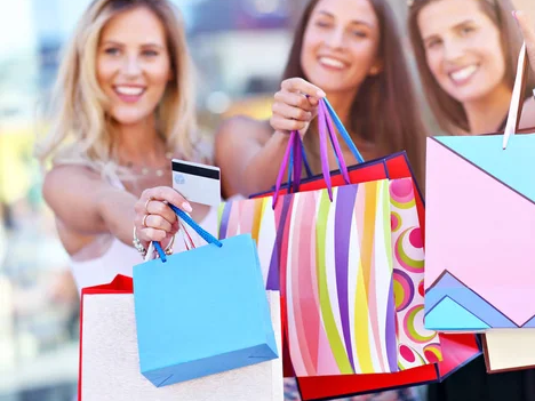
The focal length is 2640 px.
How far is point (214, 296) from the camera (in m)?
2.96
